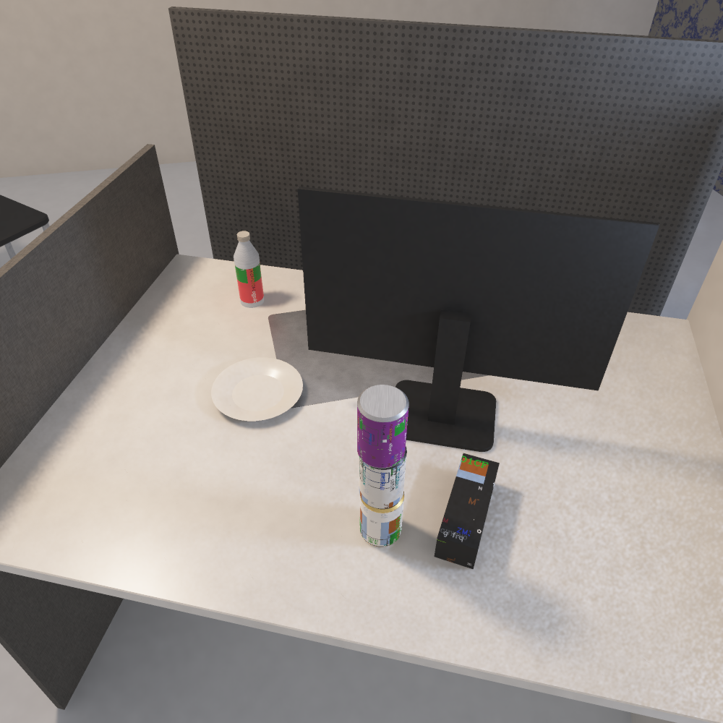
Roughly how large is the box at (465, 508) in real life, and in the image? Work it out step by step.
Real size ~ 19.7 cm
Edge pixels: (452, 562), (479, 458)
Apparent size = sqrt((479 - 452)**2 + (562 - 458)**2) = 107 px
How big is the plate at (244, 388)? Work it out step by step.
Real size ~ 19.6 cm
Edge pixels: (211, 388), (301, 388)
Apparent size = 301 - 211 = 90 px
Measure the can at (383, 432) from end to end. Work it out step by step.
Real size ~ 12.5 cm
Edge pixels: (383, 384), (383, 468)
Apparent size = 468 - 384 = 84 px
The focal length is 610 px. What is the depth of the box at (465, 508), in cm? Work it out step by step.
Depth = focal length * real size / apparent size = 610 * 19.7 / 107 = 112.3 cm
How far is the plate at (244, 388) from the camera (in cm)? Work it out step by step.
Depth = focal length * real size / apparent size = 610 * 19.6 / 90 = 132.8 cm
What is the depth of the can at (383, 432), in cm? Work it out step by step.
Depth = focal length * real size / apparent size = 610 * 12.5 / 84 = 90.8 cm
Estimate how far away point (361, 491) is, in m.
0.99
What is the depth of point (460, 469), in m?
1.12
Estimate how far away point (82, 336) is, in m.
1.39
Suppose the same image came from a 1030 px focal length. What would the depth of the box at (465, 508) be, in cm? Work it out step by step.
Depth = focal length * real size / apparent size = 1030 * 19.7 / 107 = 189.6 cm
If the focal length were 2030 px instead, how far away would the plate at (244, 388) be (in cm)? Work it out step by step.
Depth = focal length * real size / apparent size = 2030 * 19.6 / 90 = 442.1 cm
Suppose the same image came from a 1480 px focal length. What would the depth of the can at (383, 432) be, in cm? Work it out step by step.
Depth = focal length * real size / apparent size = 1480 * 12.5 / 84 = 220.2 cm
